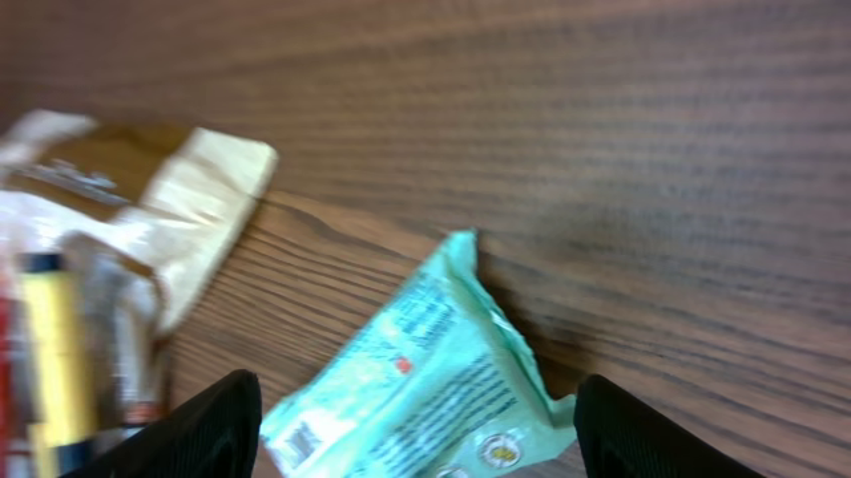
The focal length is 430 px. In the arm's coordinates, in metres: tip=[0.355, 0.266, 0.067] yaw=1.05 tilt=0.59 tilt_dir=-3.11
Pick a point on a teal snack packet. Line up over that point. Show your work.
Teal snack packet: pixel (427, 404)
Going straight down, the gripper lands at: (470, 355)
Error right in the image ≈ -0.015 m
Error up in the image ≈ -0.018 m
Image right, in the arm's axes = (cos(yaw), sin(yaw)) = (cos(1.05), sin(1.05)) = (0.498, 0.867)
Image up, in the arm's axes = (-sin(yaw), cos(yaw)) = (-0.867, 0.498)
Move = error right × image right + error up × image up = -0.015 × (0.498, 0.867) + (-0.018) × (-0.867, 0.498) = (0.008, -0.022) m
New position = tip + move = (0.355, 0.266) + (0.008, -0.022) = (0.363, 0.244) m
Length of the move = √(0.008² + (-0.022)²) = 0.023 m
Lined up already (within 0.02 m)? 0.023 ≥ 0.02, so no
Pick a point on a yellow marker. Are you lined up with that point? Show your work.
Yellow marker: pixel (63, 372)
Going straight down, the gripper lands at: (470, 355)
Error right in the image ≈ -0.173 m
Error up in the image ≈ -0.018 m
Image right, in the arm's axes = (cos(yaw), sin(yaw)) = (cos(1.05), sin(1.05)) = (0.498, 0.867)
Image up, in the arm's axes = (-sin(yaw), cos(yaw)) = (-0.867, 0.498)
Move = error right × image right + error up × image up = -0.173 × (0.498, 0.867) + (-0.018) × (-0.867, 0.498) = (-0.071, -0.159) m
New position = tip + move = (0.355, 0.266) + (-0.071, -0.159) = (0.284, 0.107) m
Length of the move = √((-0.071)² + (-0.159)²) = 0.174 m
Lined up (within 0.02 m)? 0.174 ≥ 0.02, so no
